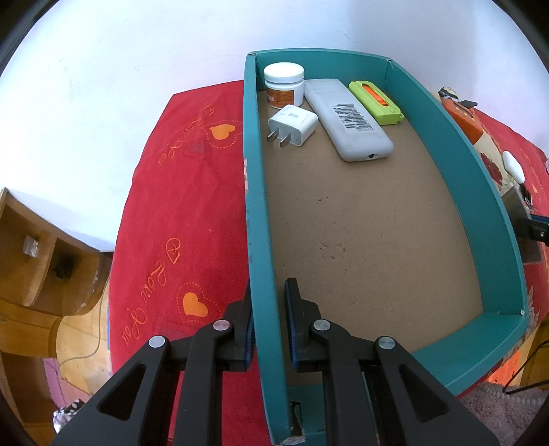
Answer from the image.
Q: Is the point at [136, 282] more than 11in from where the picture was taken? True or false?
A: false
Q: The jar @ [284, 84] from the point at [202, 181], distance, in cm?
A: Roughly 13.0cm.
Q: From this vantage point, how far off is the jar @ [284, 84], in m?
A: Estimated at 0.182m.
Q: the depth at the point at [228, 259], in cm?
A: I'd say 14.4cm.
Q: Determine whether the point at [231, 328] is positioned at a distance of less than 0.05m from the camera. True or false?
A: false
